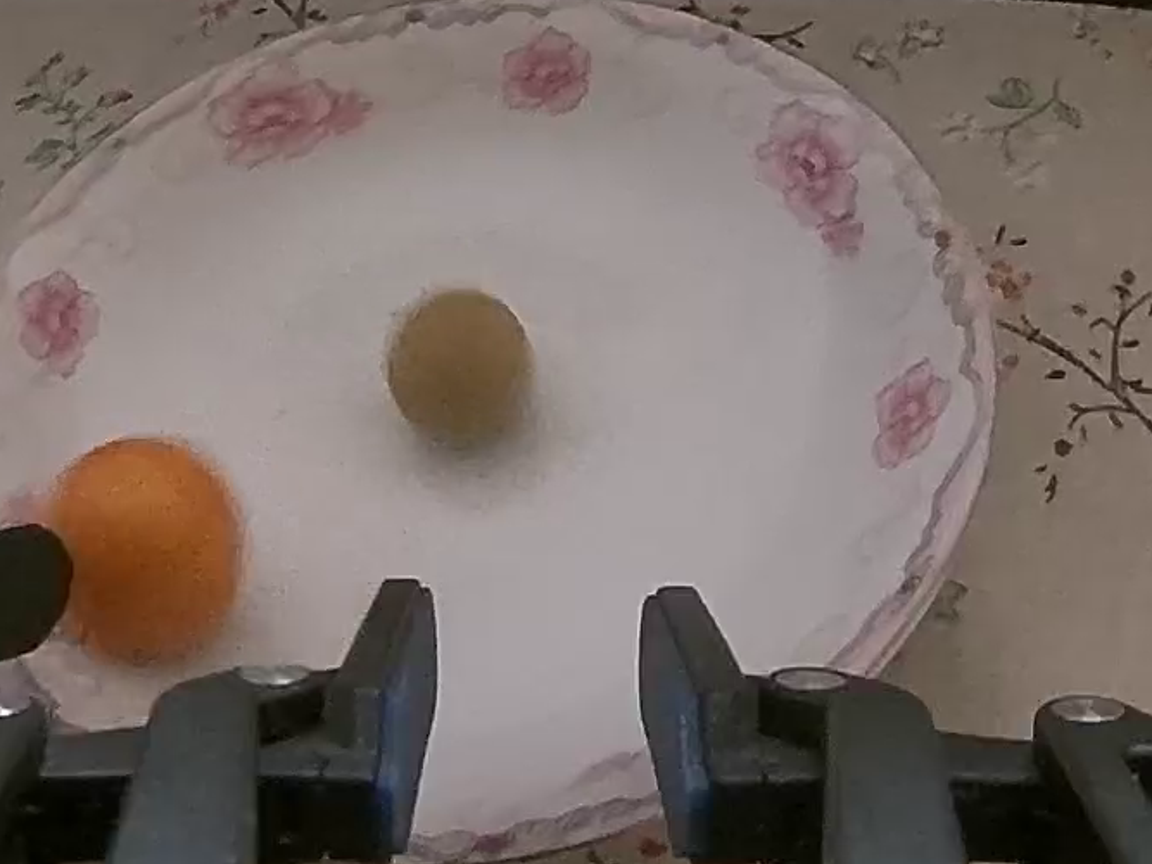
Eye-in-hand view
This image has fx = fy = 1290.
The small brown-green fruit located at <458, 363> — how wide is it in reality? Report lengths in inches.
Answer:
about 1.0 in
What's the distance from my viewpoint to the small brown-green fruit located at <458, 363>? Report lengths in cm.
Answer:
about 22.0 cm
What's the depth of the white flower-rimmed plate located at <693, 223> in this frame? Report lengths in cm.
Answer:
about 25.2 cm
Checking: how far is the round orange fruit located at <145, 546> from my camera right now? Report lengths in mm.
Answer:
about 191 mm
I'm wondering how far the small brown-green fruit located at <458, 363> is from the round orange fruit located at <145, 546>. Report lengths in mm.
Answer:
about 62 mm
